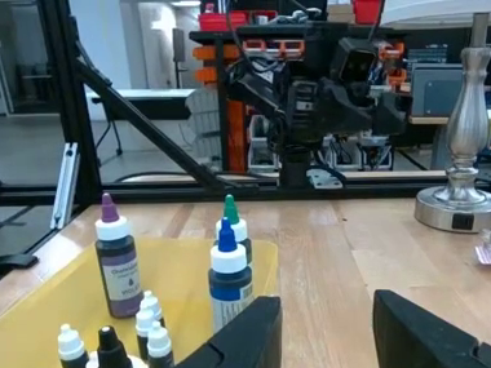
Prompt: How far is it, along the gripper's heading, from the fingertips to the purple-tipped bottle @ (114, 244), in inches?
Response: roughly 9.8 inches

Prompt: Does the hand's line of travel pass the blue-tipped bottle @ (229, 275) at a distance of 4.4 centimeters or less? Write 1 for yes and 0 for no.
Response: 0

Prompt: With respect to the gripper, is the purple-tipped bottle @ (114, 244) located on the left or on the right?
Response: left

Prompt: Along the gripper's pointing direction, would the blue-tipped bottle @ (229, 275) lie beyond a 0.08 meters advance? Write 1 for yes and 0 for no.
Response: 1

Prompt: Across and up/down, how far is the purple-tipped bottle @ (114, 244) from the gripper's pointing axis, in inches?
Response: 6.6 inches left; 3.3 inches down

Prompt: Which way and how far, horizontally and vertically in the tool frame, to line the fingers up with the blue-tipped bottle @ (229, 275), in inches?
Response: 2.0 inches left; 2.7 inches down

